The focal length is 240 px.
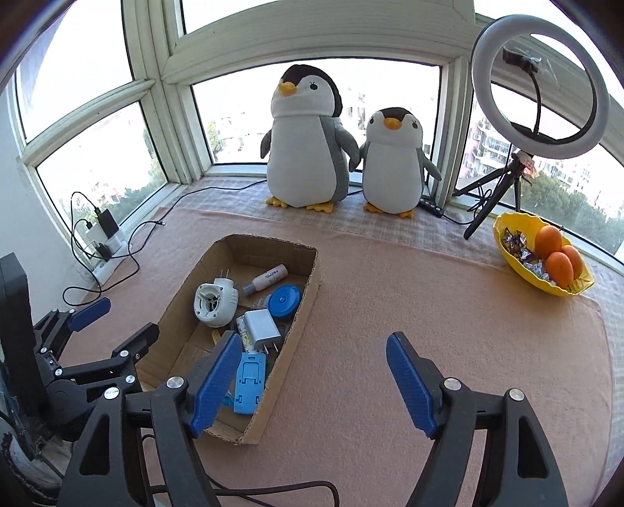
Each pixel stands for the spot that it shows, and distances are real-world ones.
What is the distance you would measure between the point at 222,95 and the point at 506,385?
847mm

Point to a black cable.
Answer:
[272,490]

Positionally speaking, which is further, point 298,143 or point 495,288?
point 298,143

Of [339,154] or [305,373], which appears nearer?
[305,373]

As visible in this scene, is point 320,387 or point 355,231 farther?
point 355,231

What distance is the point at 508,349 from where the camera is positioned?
253 millimetres

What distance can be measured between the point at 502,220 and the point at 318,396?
467mm

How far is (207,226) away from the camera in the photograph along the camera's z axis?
49.0 centimetres

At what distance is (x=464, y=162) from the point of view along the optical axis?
1.347ft

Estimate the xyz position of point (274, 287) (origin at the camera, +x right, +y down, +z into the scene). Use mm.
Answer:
(-58, 24, 355)

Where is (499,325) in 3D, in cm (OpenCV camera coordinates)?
(28.3, 8.2, 28.1)

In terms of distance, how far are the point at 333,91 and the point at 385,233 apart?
0.29 m

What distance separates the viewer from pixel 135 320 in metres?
0.34

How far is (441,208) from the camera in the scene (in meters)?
0.47

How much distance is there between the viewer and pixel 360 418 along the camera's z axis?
23.3 cm

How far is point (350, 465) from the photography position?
196mm

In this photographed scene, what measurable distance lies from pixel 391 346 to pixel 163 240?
1.801 ft

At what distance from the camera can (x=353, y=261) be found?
1.271 ft
